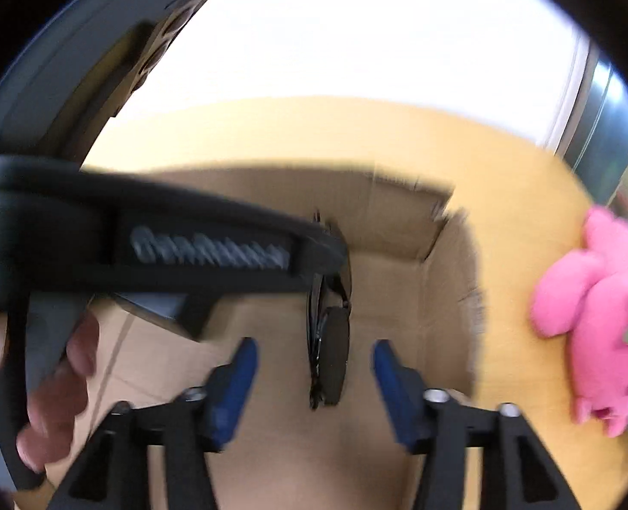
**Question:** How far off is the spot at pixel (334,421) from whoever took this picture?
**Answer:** 5.8 inches

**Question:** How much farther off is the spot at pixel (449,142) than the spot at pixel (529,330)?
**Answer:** 8.3 inches

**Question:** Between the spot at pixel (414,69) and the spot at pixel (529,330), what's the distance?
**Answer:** 23.0 inches

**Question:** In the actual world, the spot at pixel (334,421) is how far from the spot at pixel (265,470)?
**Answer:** 2.3 inches

